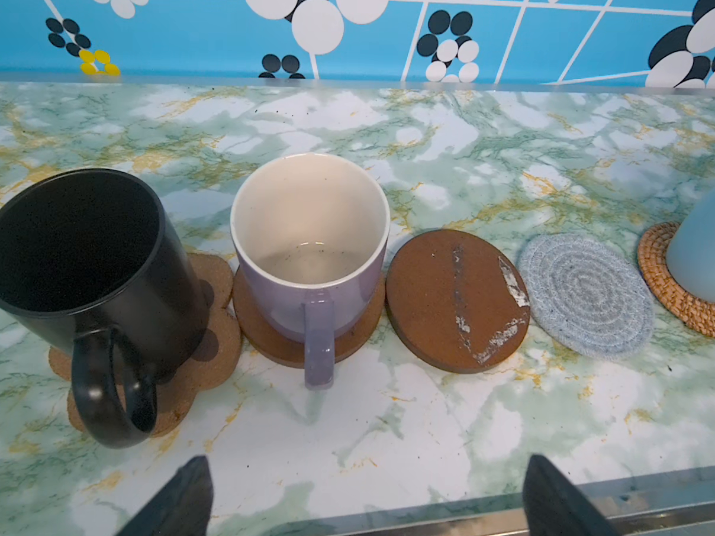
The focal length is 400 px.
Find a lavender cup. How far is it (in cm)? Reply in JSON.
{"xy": [311, 218], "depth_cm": 27.5}
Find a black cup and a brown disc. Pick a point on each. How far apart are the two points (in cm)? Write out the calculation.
Black cup: pixel (82, 264), depth ~ 23.9 cm
Brown disc: pixel (457, 291), depth ~ 29.9 cm
Offset across the image ~ 24.0 cm
Depth offset = 29.9 - 23.9 = 6.0 cm
Total distance = sqrt(offset across the image**2 + depth offset**2) = sqrt(24.0**2 + 6.0**2) = 24.7 cm
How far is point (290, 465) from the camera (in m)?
0.24
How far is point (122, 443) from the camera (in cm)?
18.8
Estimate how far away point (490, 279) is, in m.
0.31
